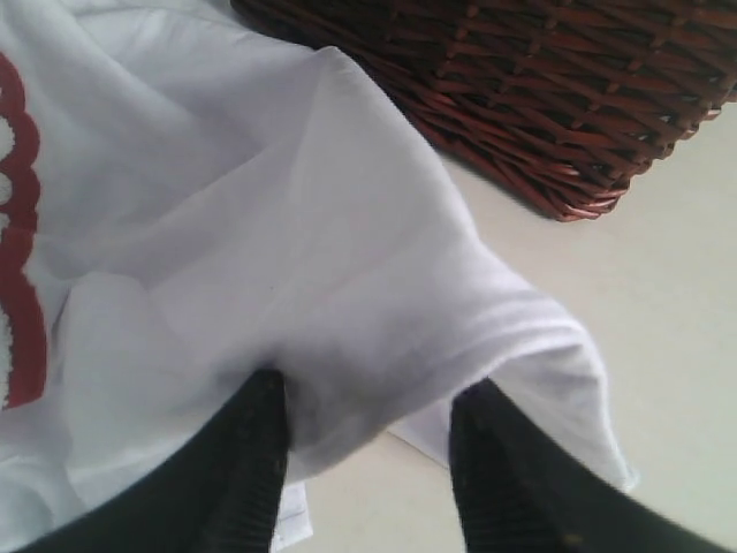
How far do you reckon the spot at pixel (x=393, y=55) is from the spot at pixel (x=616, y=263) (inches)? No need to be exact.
about 7 inches

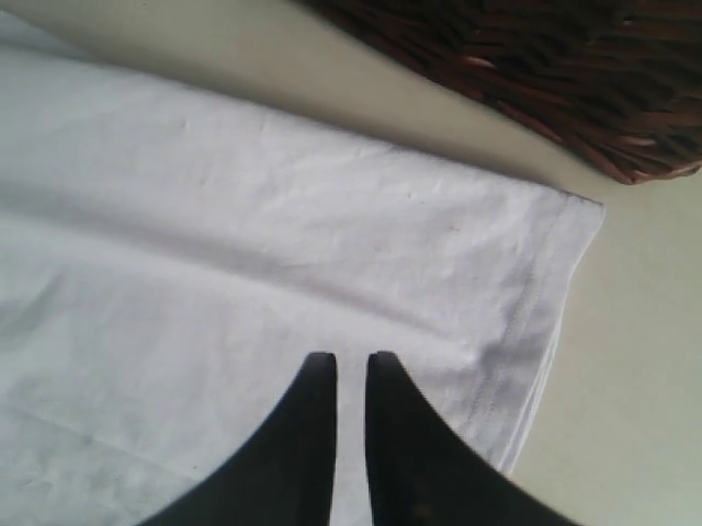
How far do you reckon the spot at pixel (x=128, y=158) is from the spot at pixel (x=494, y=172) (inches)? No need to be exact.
about 7 inches

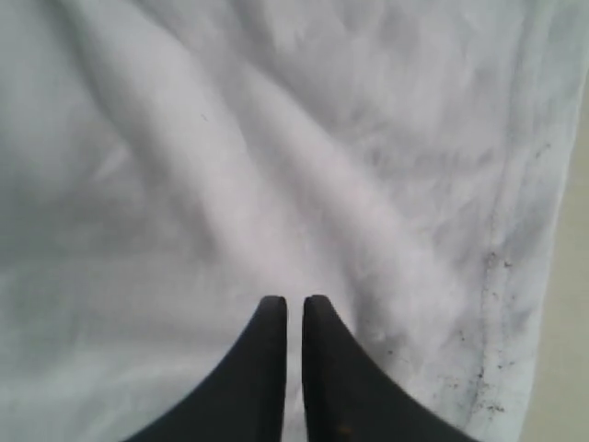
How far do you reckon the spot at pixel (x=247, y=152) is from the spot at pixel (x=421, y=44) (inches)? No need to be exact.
about 3 inches

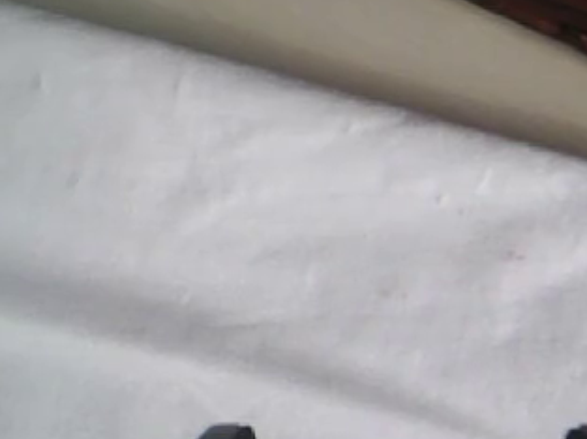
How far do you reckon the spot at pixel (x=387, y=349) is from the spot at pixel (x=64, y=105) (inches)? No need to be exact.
about 4 inches

